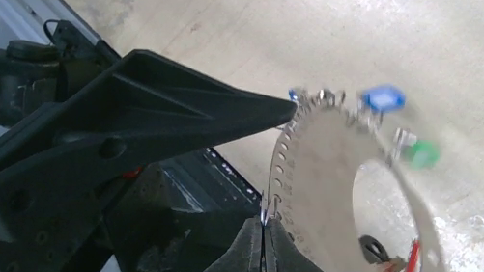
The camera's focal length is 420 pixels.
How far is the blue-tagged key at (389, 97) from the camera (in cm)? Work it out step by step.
Real span ≈ 3.5 cm
Edge pixels: (364, 103), (404, 94)
Span in the image = √((404 - 364)² + (103 - 94)²) = 41 px
Distance from the camera = focal length × real span / span in the image = 420 × 3.5 / 41 = 35.9 cm
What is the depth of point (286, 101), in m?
0.176
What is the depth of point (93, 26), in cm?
53.7
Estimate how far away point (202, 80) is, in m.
0.189
